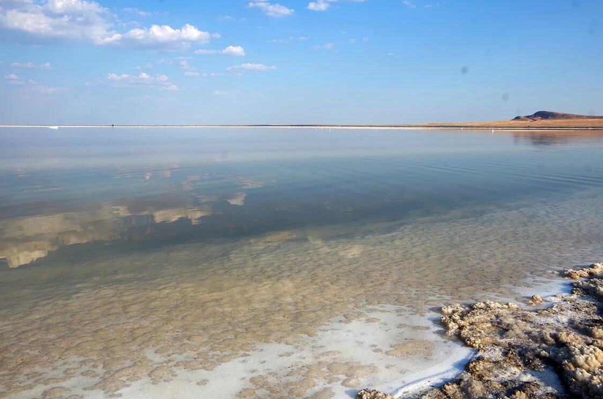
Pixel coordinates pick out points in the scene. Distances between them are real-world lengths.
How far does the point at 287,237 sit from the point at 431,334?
5974 millimetres

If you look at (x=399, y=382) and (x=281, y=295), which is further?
(x=281, y=295)

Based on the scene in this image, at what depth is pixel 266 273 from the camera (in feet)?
30.6

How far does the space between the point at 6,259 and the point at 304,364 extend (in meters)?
8.14

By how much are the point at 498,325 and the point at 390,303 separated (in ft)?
6.02

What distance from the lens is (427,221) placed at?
45.9ft

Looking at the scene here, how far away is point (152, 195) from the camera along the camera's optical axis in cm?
1778

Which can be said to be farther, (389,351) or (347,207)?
(347,207)

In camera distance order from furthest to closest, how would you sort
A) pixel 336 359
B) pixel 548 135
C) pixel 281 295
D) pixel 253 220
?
pixel 548 135 > pixel 253 220 > pixel 281 295 > pixel 336 359

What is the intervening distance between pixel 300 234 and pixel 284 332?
18.7 feet

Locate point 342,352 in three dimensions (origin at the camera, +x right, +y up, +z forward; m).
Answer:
(0.58, -2.18, 6.14)

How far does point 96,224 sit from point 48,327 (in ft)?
21.7

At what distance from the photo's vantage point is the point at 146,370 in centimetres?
570

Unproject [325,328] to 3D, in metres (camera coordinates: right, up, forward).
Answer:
(0.37, -2.06, 6.85)

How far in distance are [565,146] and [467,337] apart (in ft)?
167

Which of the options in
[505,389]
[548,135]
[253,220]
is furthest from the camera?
[548,135]

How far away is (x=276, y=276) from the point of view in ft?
30.1

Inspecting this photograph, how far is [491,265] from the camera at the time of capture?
985 centimetres

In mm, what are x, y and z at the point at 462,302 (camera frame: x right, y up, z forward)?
(2942, -1872, 7859)

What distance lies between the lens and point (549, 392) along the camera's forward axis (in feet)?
16.2

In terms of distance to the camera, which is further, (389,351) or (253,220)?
(253,220)

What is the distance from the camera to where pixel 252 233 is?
12.5m

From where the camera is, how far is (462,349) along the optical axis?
615 centimetres
